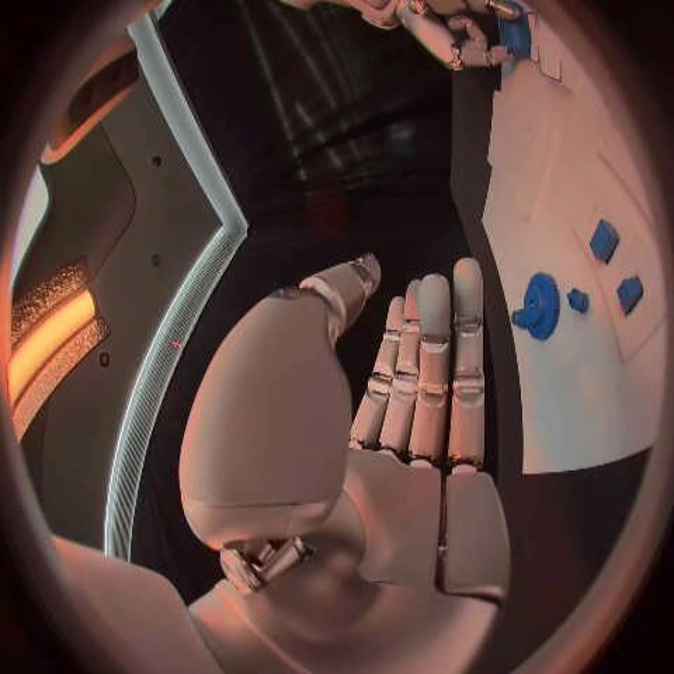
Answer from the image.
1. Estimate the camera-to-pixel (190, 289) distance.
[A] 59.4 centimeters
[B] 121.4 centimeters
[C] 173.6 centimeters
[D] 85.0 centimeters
B
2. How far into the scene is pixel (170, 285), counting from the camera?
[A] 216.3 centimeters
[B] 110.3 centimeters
B
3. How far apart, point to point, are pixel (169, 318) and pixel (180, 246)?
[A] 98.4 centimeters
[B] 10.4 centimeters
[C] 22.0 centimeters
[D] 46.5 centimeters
D
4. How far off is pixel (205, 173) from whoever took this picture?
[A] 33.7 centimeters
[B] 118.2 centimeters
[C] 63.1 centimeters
B
